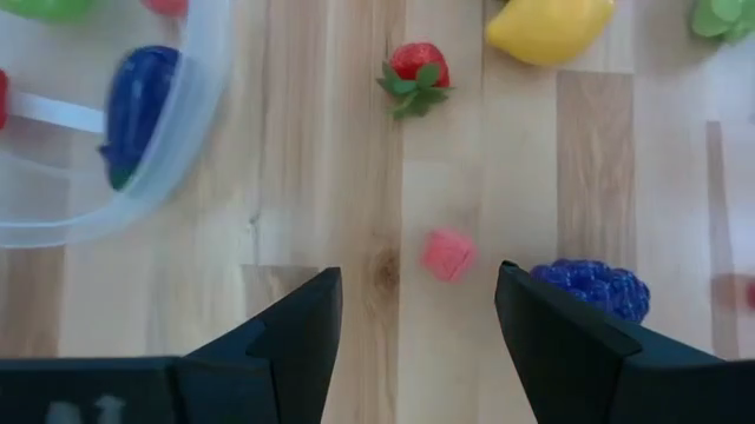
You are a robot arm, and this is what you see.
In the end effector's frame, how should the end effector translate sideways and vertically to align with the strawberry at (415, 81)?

0.2 inches to the right, 2.1 inches up

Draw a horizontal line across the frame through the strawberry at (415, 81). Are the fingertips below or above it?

Below

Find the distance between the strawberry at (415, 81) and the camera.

Approximately 7.3 inches

